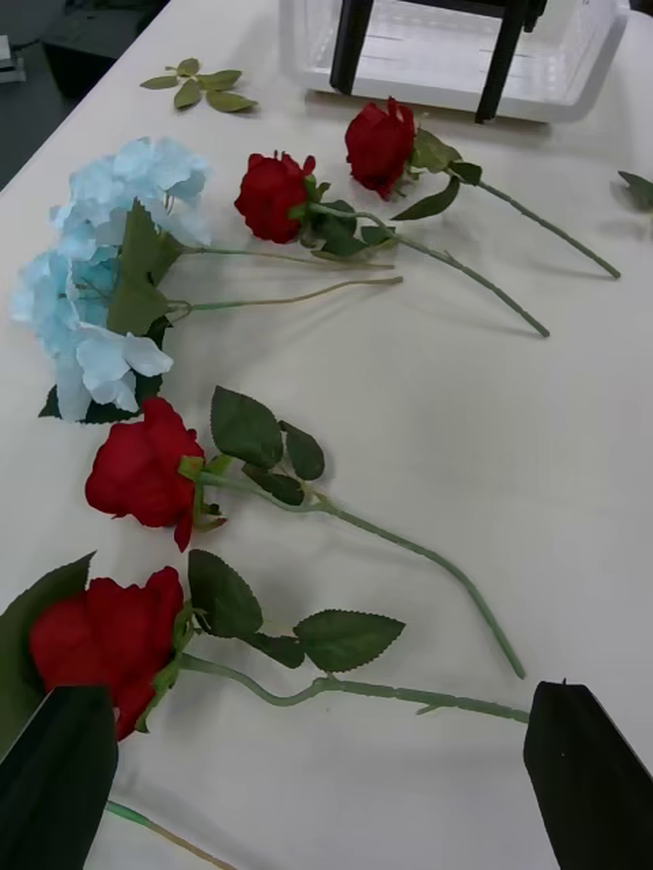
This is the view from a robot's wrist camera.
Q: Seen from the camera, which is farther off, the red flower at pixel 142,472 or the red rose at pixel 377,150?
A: The red rose
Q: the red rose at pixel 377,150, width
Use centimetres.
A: 6.6 cm
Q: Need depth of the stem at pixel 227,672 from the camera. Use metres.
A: 0.315 m
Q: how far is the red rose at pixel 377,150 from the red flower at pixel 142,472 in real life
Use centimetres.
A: 40.0 cm
